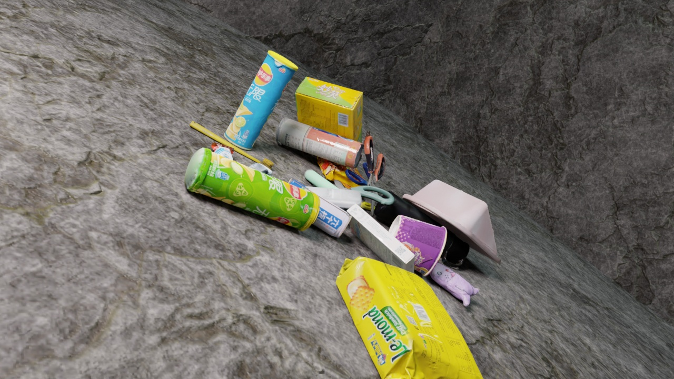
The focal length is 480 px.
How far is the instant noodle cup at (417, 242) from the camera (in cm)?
98.2
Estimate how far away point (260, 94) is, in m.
1.009
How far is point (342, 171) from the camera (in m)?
1.234
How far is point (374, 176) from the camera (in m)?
1.186
